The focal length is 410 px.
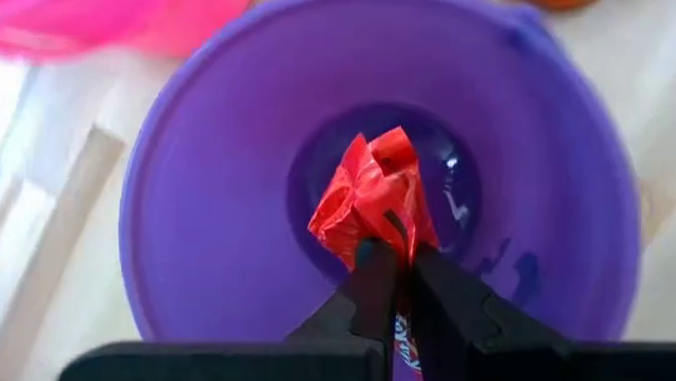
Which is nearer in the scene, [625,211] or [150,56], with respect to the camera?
[625,211]

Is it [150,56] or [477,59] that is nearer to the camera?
[477,59]

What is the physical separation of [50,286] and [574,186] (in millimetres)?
297

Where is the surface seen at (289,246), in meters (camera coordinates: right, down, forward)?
(-0.025, 0.029, 0.213)

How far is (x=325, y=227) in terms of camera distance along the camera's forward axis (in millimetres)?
109

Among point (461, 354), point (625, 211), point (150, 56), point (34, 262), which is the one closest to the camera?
point (461, 354)

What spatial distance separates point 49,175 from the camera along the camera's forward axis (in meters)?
0.256

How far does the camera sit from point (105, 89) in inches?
9.61

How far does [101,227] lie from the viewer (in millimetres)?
254

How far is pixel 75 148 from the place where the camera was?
0.825ft

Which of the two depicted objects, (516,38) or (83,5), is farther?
(83,5)

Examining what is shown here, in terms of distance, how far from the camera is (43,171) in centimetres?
25.7

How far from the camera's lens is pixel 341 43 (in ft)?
0.449

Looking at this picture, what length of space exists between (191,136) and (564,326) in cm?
13.0

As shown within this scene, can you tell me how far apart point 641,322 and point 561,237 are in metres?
0.135

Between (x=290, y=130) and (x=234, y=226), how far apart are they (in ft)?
0.178

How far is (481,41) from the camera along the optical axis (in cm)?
11.6

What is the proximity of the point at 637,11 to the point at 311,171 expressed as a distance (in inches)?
7.46

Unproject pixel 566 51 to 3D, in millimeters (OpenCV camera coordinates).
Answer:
(120, -73, 202)

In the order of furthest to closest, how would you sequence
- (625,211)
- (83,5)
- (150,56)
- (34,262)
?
1. (34,262)
2. (150,56)
3. (83,5)
4. (625,211)

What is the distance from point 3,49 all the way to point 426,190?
0.602 ft

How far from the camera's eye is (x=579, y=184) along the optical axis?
0.114 meters

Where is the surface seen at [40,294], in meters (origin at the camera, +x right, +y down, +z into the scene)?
(-0.186, 0.065, 0.265)
